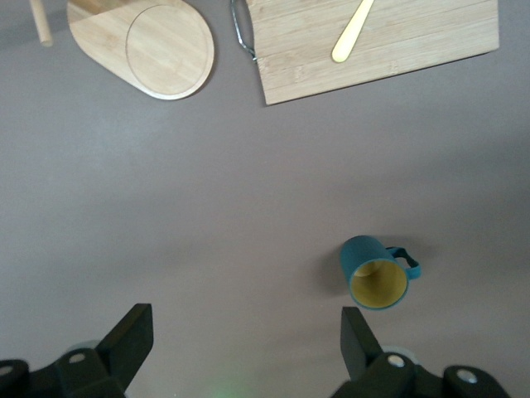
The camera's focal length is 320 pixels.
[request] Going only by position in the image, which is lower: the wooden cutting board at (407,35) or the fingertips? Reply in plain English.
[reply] The fingertips are lower in the image.
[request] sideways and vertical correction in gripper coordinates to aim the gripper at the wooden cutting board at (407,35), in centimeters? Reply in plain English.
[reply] To line the gripper up with the wooden cutting board at (407,35) in its own frame, it should move 20.3 cm to the right and 26.7 cm up.
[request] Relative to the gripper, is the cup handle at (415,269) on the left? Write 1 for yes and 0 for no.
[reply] 0
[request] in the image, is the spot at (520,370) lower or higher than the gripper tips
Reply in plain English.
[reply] The spot at (520,370) is lower in the image.
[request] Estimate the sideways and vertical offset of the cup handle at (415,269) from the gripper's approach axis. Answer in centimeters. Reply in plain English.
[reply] To line the gripper up with the cup handle at (415,269) in its own frame, it should move 22.2 cm to the right and 6.0 cm down.
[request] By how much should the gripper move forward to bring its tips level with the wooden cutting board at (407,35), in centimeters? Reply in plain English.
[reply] To be level with the wooden cutting board at (407,35), the gripper must still advance 29.9 cm.
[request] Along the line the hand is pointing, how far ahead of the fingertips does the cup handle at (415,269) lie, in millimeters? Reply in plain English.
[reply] Along where the gripper points, the separation between its tips and the cup handle at (415,269) is 290 mm.
